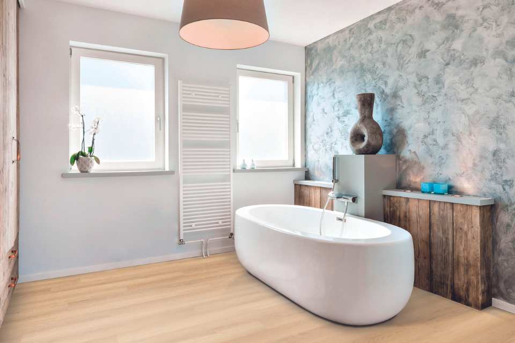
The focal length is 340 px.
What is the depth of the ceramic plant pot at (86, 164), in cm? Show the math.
Endpoints: (76, 162), (95, 162)
Real size ≈ 17.0 cm
Apparent size = 95 − 76 = 19 px
Distance from the camera = focal length × real size / apparent size = 340 × 17.0 / 19 = 304.2 cm
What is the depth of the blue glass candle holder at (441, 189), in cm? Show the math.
Endpoints: (433, 188), (449, 188)
Real size ≈ 12.0 cm
Apparent size = 449 − 433 = 16 px
Distance from the camera = focal length × real size / apparent size = 340 × 12.0 / 16 = 255.0 cm
